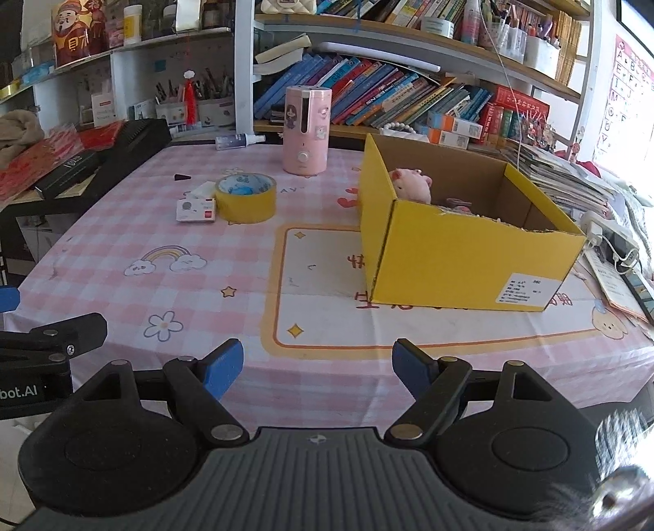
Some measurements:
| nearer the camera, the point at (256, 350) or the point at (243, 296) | point at (256, 350) |
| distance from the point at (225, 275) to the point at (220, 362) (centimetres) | 23 |
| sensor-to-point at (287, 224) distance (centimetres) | 41 |
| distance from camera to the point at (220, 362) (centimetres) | 11 |
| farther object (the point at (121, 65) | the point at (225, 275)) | point at (121, 65) |
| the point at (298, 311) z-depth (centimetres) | 30 |
